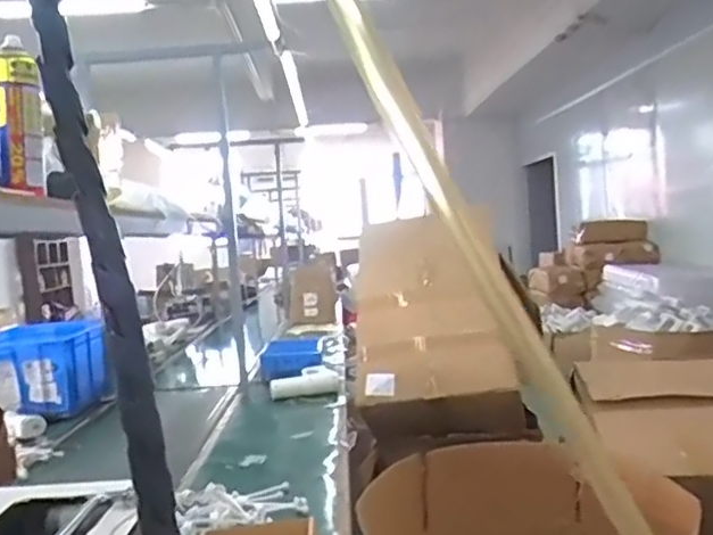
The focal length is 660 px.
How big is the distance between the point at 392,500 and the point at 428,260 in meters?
0.678

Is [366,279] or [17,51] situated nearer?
[17,51]

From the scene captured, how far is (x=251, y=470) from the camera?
150.0 centimetres

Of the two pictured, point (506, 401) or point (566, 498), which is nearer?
point (566, 498)

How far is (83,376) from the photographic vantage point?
1978mm

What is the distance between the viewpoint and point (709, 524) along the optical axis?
6.169ft

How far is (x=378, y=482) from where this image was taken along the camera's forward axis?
6.001ft

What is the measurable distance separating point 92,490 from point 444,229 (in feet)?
4.309

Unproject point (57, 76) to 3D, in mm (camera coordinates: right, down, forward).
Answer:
(-108, -69, 238)

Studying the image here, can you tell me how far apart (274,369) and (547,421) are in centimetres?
90.6

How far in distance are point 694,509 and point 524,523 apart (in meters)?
0.461

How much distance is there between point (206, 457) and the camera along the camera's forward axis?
4.902 feet

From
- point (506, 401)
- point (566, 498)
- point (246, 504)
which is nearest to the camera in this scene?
point (246, 504)

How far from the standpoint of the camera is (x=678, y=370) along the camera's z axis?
195.2 centimetres

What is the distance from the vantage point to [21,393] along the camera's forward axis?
1886mm

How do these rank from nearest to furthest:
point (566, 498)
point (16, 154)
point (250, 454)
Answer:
1. point (16, 154)
2. point (250, 454)
3. point (566, 498)

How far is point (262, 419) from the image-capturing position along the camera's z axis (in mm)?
1771

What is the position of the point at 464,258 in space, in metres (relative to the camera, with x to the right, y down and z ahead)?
(0.292, -0.023, 1.800)

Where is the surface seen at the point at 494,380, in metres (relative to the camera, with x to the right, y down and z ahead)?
(0.373, 0.308, 1.809)

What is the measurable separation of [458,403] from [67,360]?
3.766ft

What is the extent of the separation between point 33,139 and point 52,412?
1239 mm

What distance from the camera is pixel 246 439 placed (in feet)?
5.323

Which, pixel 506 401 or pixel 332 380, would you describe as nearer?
pixel 506 401
